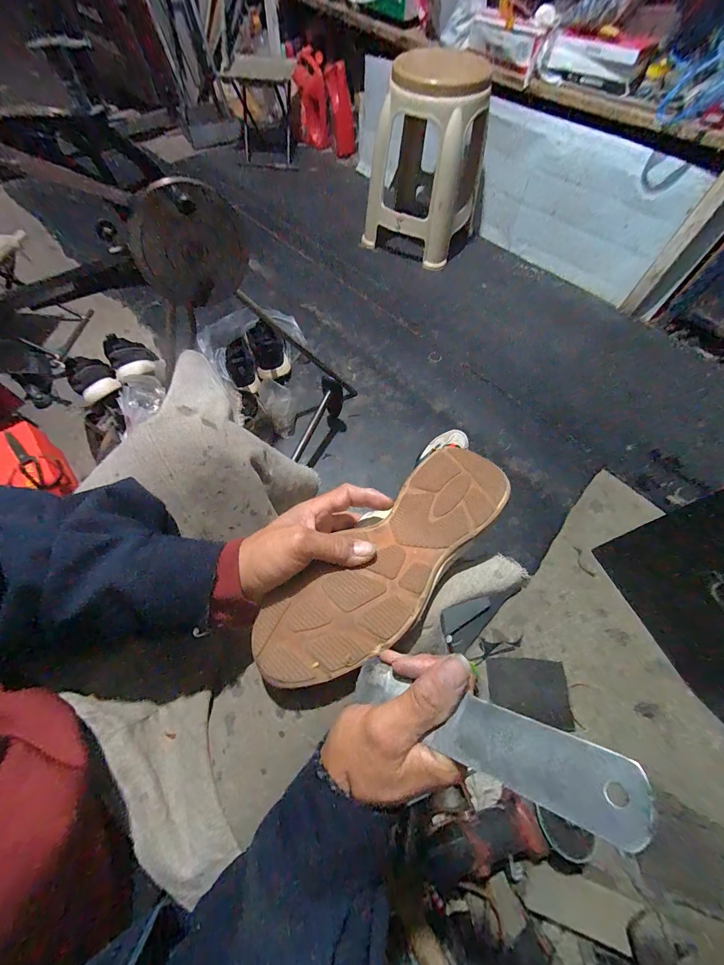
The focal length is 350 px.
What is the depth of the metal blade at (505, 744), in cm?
19.8
